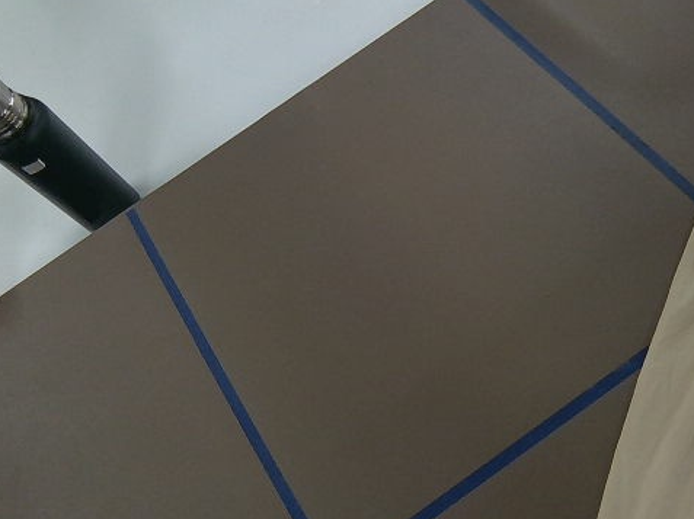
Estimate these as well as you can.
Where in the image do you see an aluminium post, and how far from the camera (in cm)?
no aluminium post in this image
